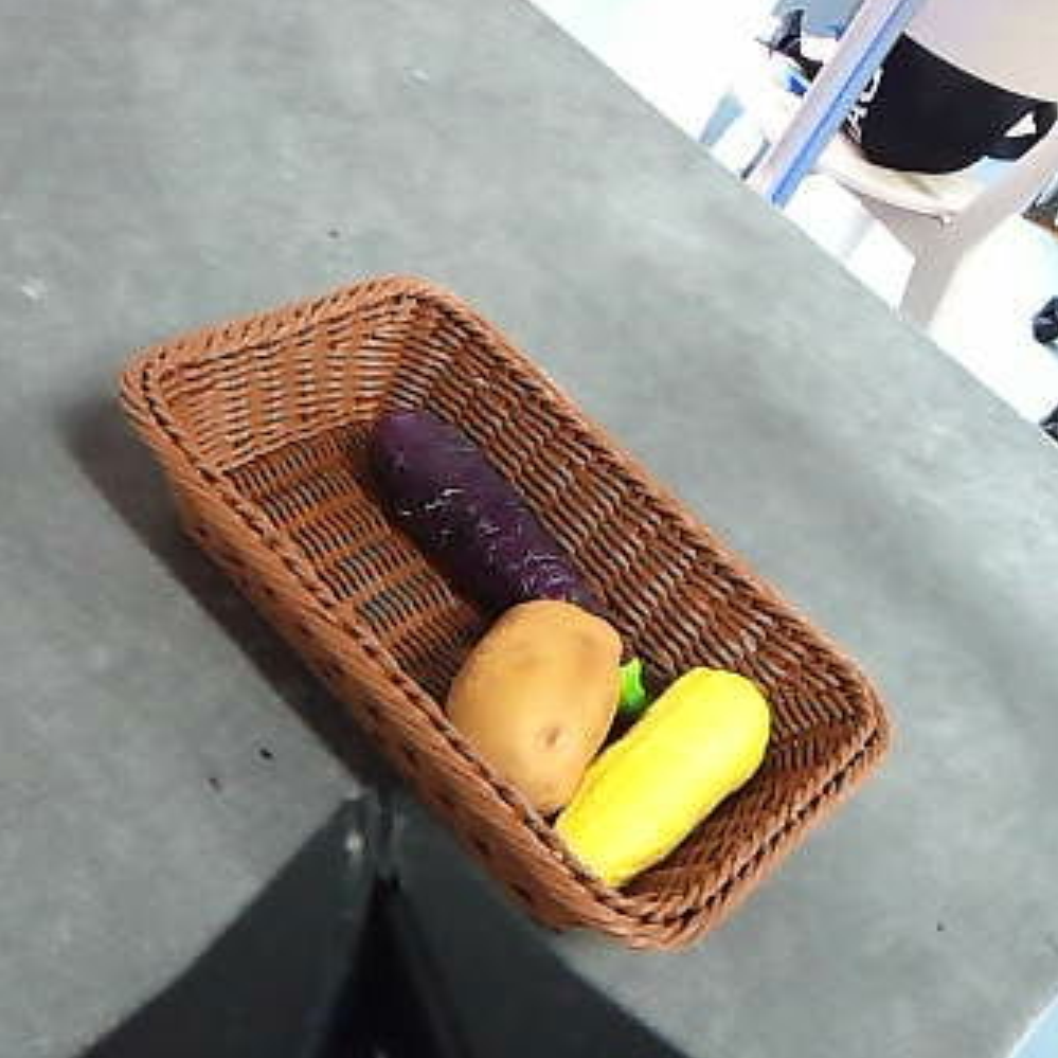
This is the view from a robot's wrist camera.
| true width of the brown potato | 6 cm |
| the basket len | 29 cm |
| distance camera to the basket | 60 cm |
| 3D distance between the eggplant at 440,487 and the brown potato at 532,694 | 13 cm |
